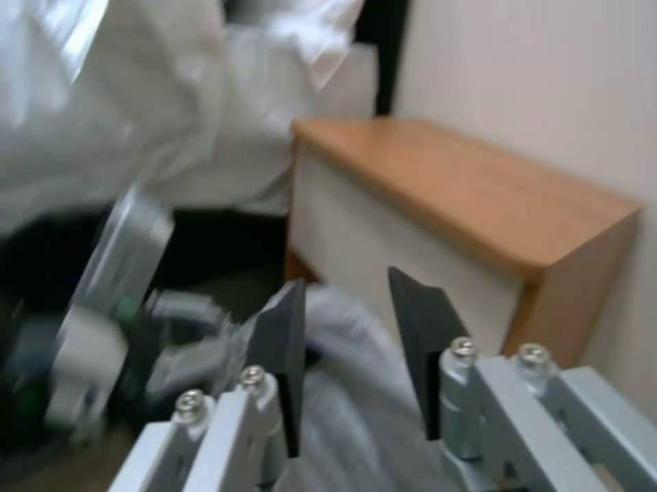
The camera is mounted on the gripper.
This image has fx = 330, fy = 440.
pixel (433, 169) or pixel (527, 271) farther away - pixel (433, 169)
pixel (433, 169)–pixel (549, 130) distance - 25.7 centimeters
pixel (262, 135) distance from viewpoint - 56.4 centimeters
distance from camera to pixel (599, 96) - 47.4 centimeters
nearer the camera, pixel (549, 130) or pixel (18, 41) - pixel (18, 41)
